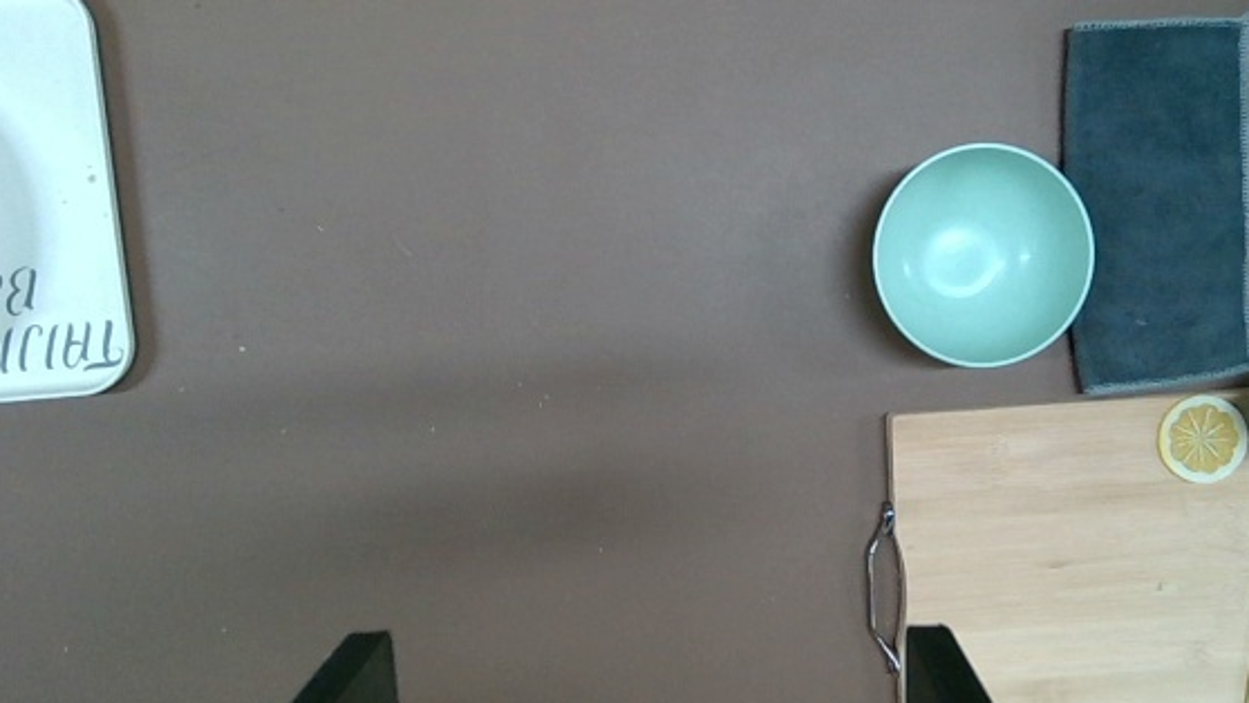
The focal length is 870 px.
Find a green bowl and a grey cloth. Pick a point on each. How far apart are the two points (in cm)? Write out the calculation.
Green bowl: at (983, 256), depth ≈ 55.6 cm
Grey cloth: at (1165, 207), depth ≈ 56.2 cm
Difference in the image plane ≈ 12.6 cm
Depth difference = 56.2 − 55.6 = 0.6 cm
Straight-line distance = √(difference in the image plane² + depth difference²) = √(12.6² + 0.6²) = 12.6 cm
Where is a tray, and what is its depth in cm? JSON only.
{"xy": [59, 186], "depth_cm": 55.4}
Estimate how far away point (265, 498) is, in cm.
57.0
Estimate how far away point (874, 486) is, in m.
0.57
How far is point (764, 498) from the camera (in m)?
0.57
